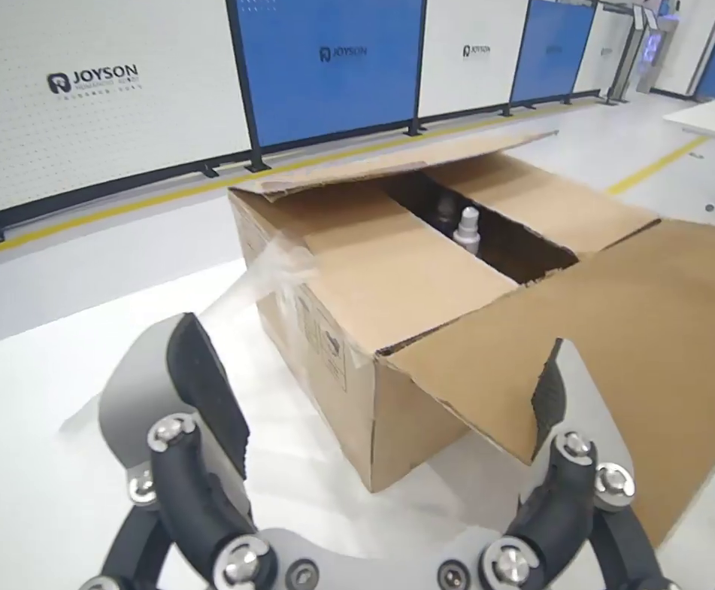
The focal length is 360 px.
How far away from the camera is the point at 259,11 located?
223.1 cm

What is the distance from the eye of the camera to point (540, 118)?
3.596 meters

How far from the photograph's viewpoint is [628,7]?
4295mm

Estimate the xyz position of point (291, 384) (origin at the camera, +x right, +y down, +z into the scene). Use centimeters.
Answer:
(-6.7, 9.1, 36.0)

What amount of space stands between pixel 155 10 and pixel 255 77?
612mm

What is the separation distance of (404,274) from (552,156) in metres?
3.148

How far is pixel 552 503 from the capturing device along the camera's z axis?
67 millimetres

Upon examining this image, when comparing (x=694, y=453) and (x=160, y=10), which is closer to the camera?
(x=694, y=453)

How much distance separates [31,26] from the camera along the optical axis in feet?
5.462

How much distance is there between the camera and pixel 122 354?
39.4 cm

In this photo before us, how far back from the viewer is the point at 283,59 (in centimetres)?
242.9

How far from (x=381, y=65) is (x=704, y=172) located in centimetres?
266.8

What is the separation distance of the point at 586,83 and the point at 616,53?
717 millimetres

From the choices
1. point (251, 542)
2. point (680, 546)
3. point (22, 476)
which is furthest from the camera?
point (22, 476)

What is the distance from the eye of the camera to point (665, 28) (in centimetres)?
445.5

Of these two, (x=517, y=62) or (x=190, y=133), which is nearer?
(x=190, y=133)

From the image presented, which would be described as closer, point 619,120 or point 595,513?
point 595,513

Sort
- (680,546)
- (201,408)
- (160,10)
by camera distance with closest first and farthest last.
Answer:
1. (201,408)
2. (680,546)
3. (160,10)

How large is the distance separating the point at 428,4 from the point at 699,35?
428.7cm

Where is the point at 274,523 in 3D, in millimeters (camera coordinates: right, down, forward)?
(-64, 173, 259)

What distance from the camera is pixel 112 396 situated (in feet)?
0.269

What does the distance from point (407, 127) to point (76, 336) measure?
10.631ft

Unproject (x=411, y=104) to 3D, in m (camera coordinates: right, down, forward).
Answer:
(0.460, -1.617, 3.151)
